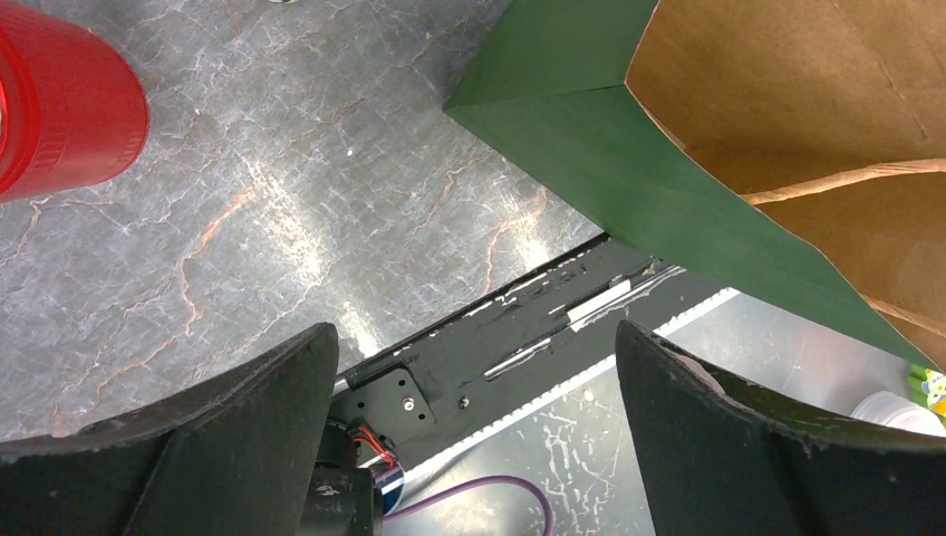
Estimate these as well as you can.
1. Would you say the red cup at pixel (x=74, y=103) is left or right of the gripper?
Left
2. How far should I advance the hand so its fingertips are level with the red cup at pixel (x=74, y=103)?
0.135 meters
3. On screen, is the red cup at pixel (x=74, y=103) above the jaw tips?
Yes
